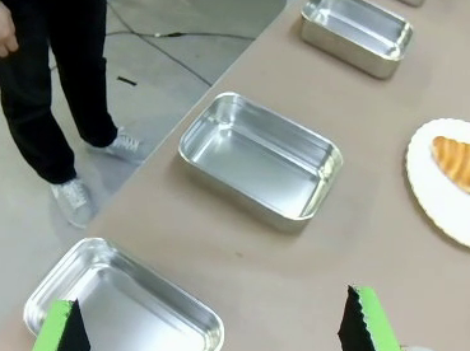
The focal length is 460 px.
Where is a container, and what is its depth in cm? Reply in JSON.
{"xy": [263, 160], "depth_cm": 59.7}
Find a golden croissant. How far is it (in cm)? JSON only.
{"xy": [466, 163], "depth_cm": 57.3}
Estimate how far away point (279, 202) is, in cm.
56.8
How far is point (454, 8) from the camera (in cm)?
82.1
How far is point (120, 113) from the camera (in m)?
1.804
